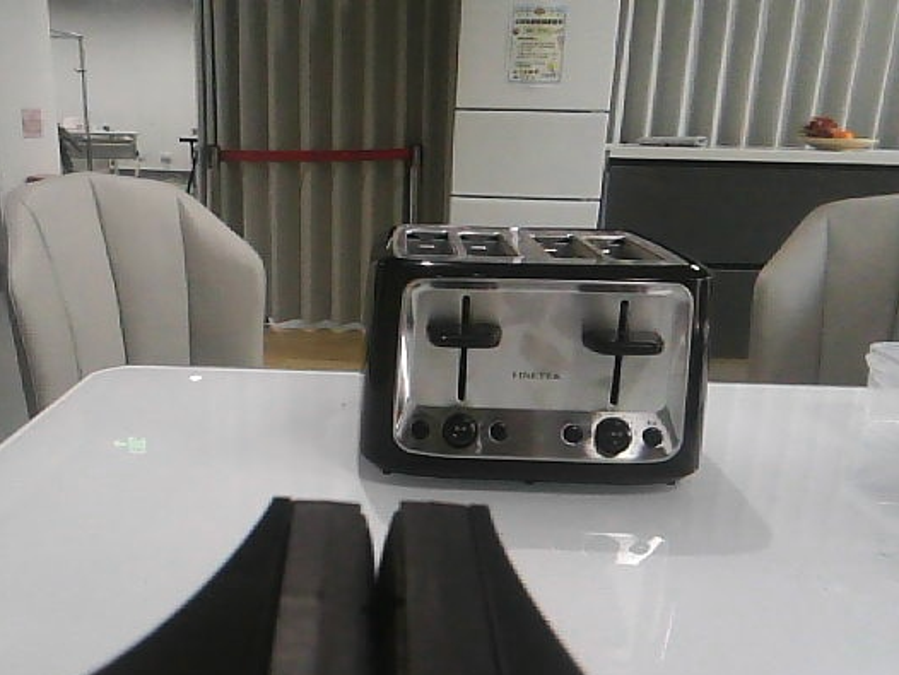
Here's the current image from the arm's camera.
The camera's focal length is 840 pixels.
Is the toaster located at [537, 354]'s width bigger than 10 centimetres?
Yes.

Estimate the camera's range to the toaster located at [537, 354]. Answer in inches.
24.5

